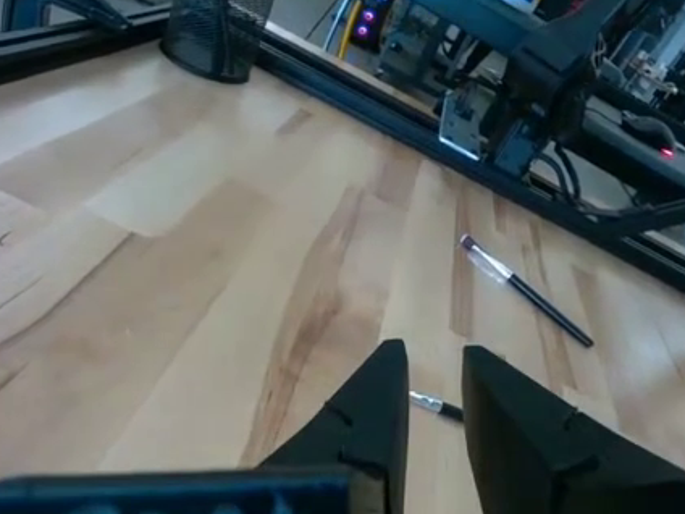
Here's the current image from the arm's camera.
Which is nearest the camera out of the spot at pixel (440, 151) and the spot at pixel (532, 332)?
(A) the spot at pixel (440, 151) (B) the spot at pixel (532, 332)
B
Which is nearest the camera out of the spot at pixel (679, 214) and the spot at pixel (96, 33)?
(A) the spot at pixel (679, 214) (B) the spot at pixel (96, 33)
B
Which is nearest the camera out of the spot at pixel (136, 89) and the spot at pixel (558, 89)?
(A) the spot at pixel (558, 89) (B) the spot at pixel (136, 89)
B
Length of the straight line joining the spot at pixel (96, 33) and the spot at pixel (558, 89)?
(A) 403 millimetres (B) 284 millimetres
A
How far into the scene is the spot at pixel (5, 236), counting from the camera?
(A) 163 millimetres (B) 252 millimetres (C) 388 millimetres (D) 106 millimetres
B
